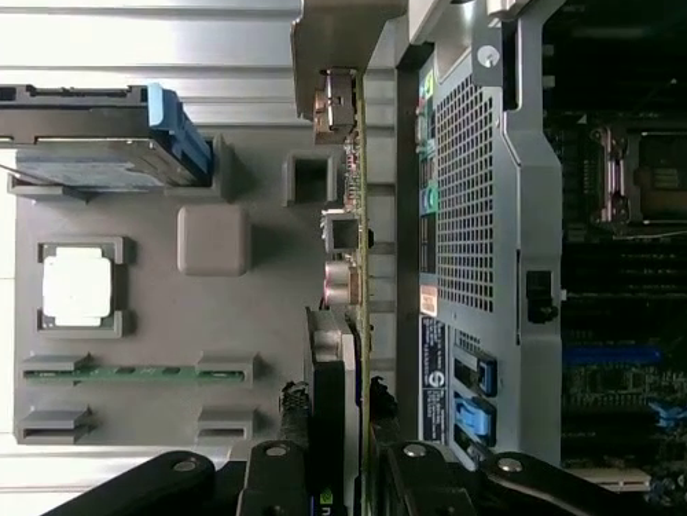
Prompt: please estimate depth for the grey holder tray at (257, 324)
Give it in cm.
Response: About 36.0 cm

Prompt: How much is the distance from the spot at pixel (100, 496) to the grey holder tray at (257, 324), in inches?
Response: About 10.8 in

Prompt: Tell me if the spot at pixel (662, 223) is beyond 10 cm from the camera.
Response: Yes

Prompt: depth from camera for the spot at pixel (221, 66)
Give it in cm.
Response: About 36.2 cm

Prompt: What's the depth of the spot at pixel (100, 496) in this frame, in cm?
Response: About 8.7 cm

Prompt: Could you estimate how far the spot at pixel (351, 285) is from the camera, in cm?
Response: About 15.0 cm

